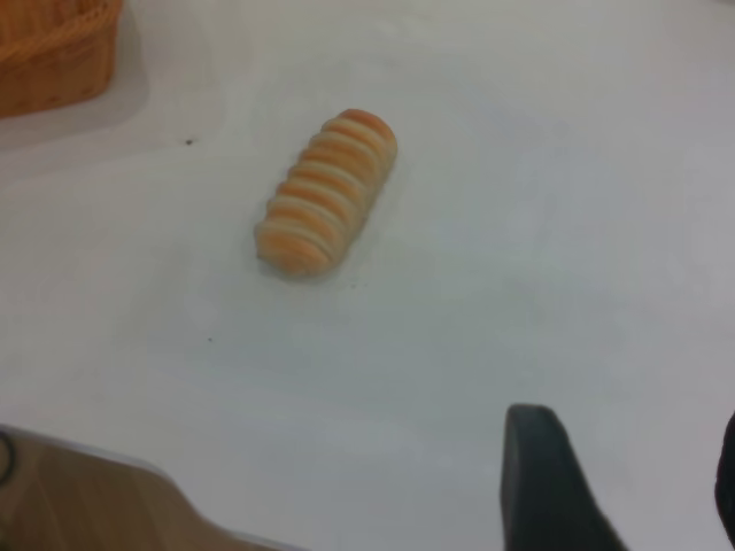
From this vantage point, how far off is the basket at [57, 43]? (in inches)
18.8 in from the camera.
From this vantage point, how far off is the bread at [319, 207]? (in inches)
18.6 in from the camera.
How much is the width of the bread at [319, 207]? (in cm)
The bread at [319, 207]: about 6.3 cm.
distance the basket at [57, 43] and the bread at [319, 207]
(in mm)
Just about 209 mm.
